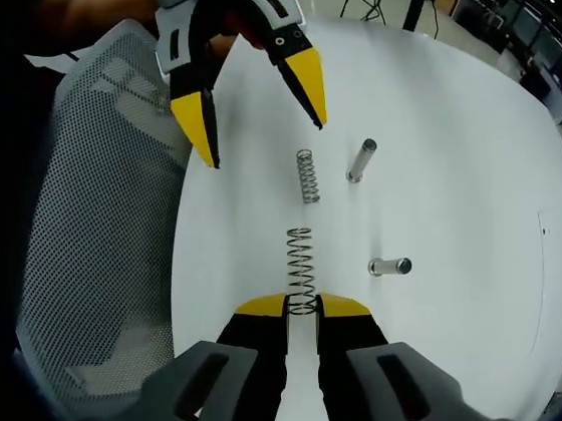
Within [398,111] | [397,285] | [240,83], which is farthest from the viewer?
[240,83]

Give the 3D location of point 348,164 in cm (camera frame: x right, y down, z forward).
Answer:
(7.0, -4.8, 21.0)

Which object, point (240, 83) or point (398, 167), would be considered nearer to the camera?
point (398, 167)

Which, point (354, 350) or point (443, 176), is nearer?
point (354, 350)

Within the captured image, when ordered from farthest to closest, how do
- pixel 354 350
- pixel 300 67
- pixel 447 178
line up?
pixel 447 178, pixel 300 67, pixel 354 350

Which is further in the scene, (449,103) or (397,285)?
(449,103)

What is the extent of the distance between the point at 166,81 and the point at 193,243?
0.150 m

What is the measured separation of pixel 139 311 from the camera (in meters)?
0.178

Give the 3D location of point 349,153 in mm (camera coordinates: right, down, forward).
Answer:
(73, -61, 214)

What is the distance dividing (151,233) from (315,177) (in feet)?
0.631

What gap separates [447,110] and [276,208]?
0.993 feet

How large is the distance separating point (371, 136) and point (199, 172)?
0.657ft

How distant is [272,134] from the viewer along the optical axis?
0.748ft

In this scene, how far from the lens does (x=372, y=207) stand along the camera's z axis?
0.641 feet

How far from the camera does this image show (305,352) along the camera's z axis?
16.2 cm

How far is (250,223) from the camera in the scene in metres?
0.201

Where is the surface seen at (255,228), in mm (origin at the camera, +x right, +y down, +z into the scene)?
(-24, 16, 199)

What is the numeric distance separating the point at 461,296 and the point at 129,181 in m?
0.386

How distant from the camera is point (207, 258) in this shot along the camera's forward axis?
0.638ft

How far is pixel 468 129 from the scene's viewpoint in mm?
217

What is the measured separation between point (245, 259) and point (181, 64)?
166 mm

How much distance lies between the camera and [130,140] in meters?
0.187

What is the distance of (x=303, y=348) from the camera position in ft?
0.534
